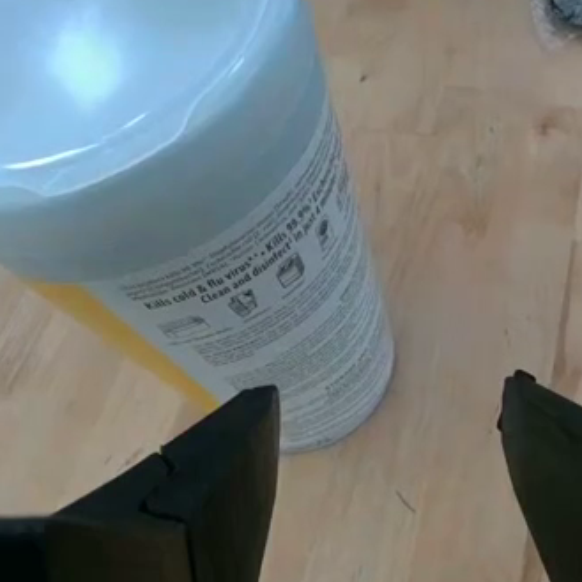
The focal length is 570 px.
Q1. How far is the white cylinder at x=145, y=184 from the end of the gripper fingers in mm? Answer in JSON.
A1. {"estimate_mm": 65}

